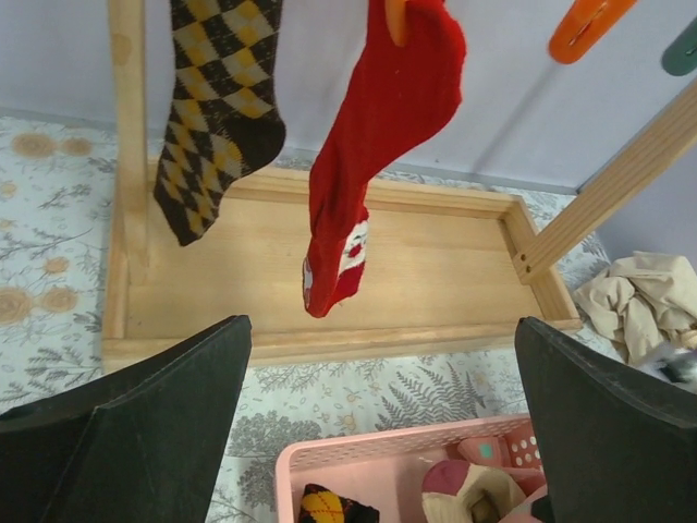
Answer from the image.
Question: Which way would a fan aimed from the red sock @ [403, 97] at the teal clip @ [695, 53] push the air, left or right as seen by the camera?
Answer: Right.

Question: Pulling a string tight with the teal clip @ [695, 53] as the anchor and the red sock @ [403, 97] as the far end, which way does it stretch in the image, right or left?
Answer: Left.

